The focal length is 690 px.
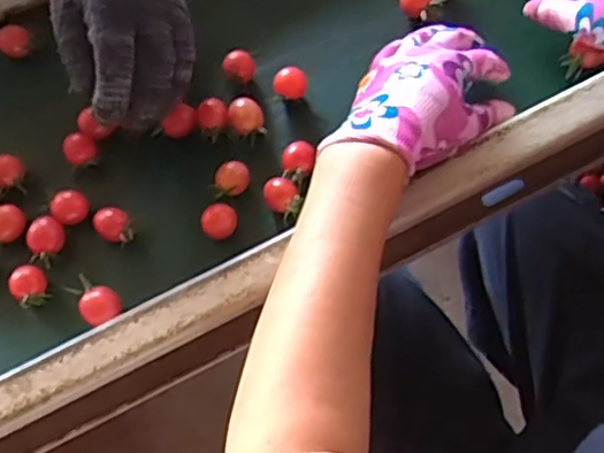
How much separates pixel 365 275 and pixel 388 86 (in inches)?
5.57

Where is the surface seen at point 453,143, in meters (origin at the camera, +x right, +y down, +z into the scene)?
(0.100, -0.055, 0.457)

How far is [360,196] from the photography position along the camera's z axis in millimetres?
403

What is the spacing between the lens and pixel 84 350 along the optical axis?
43.8 cm

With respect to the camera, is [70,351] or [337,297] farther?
[70,351]

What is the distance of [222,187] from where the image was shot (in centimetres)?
51.7

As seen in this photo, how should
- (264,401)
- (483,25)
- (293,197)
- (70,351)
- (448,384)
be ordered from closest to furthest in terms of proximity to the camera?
(264,401) → (70,351) → (293,197) → (483,25) → (448,384)

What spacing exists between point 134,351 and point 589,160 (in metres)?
0.38

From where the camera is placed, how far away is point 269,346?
372mm

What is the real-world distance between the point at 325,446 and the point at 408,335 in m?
0.33

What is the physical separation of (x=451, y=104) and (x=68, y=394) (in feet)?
1.02

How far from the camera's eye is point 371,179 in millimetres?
409

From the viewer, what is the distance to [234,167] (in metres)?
0.52

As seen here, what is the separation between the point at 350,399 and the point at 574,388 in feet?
1.12

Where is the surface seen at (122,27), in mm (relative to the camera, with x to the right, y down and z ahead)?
(-120, -133, 469)

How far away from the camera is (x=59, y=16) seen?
1.622ft

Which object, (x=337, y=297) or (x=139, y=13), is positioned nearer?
(x=337, y=297)

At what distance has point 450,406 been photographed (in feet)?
2.02

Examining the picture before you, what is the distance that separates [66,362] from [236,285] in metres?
0.12

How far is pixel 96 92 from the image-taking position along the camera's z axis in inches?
18.72

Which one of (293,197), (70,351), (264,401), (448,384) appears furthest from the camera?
(448,384)

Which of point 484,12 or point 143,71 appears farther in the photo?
point 484,12

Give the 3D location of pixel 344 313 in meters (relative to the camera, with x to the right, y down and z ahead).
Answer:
(0.024, 0.048, 0.376)
